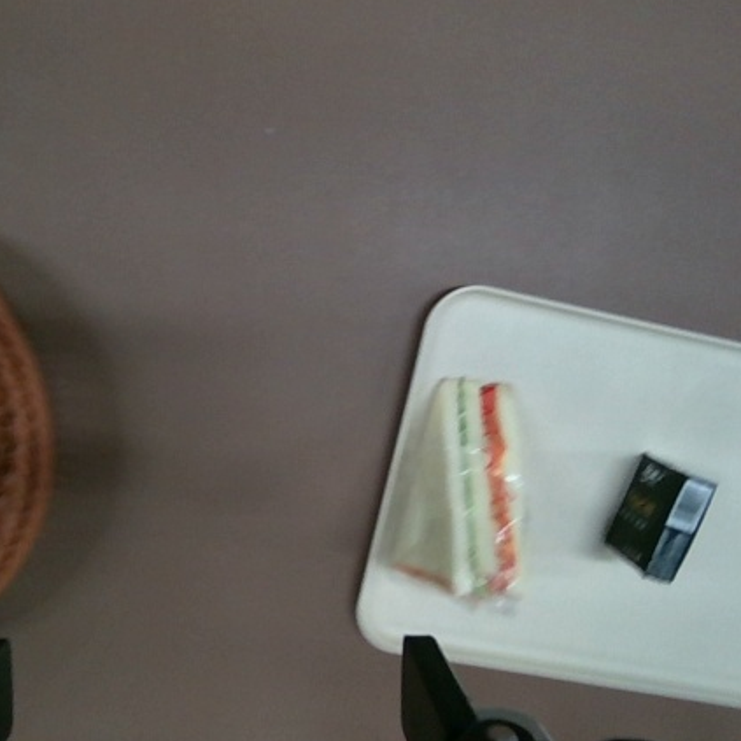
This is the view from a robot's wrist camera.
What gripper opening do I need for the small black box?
0.050 m

